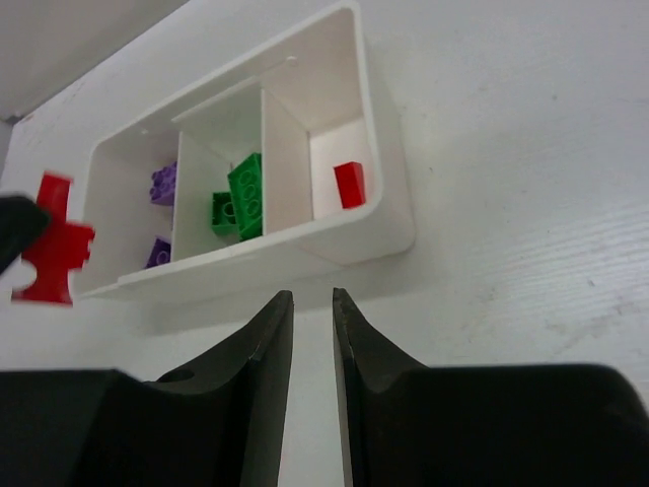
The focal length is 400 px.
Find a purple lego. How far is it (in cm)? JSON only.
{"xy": [163, 190], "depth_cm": 35.5}
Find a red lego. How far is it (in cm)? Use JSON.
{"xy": [59, 253], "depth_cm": 14.5}
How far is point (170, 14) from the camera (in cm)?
53.5
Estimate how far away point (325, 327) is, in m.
0.291
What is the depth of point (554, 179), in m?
0.240
